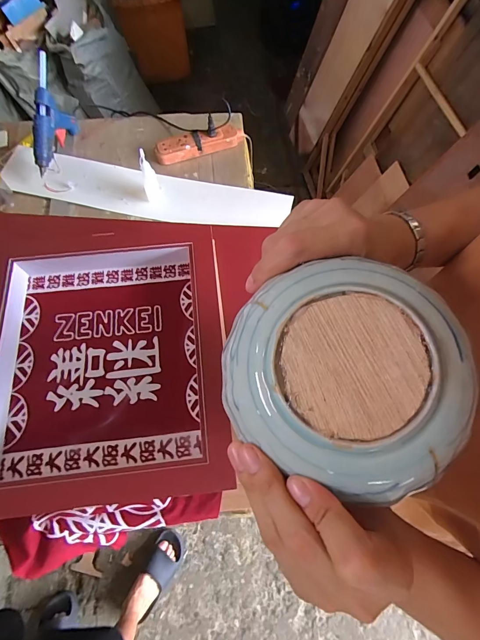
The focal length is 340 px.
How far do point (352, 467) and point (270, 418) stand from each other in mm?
47

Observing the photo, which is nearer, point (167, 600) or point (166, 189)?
point (166, 189)

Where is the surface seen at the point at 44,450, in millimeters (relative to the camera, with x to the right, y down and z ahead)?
(-310, 207, 540)

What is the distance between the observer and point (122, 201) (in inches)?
29.90

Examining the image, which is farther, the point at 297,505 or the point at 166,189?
the point at 166,189

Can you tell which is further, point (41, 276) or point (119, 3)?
point (119, 3)

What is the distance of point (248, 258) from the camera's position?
687 millimetres

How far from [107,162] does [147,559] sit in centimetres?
125.1

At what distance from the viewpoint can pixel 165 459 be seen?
0.53m

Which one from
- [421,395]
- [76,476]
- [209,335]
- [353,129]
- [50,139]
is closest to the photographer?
[421,395]

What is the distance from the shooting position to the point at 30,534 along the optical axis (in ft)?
1.63

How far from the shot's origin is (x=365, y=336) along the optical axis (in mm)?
177

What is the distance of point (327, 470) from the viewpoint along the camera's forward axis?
173mm

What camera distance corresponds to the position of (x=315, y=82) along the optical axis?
1563 mm

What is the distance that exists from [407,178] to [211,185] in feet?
2.91

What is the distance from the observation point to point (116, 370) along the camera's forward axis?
59.2cm

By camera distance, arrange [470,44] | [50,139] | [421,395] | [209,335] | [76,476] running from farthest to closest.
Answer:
1. [470,44]
2. [50,139]
3. [209,335]
4. [76,476]
5. [421,395]

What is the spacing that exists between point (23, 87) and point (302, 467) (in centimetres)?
180.4

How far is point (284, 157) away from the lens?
5.988 ft

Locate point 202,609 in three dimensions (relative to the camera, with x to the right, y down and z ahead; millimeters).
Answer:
(-120, 928, 1089)

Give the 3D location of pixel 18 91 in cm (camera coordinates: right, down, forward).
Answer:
(-89.6, -92.4, 137.4)

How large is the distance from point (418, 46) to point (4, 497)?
1.83 meters

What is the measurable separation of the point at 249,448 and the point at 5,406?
0.55 m
